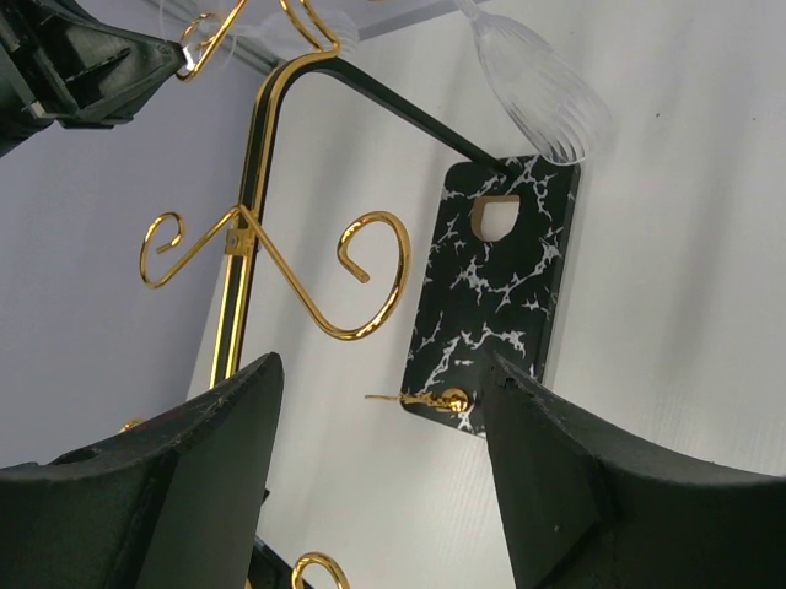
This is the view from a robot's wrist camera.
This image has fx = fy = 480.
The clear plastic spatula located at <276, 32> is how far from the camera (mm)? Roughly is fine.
~791 mm
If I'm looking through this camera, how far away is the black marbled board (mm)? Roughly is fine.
~453 mm
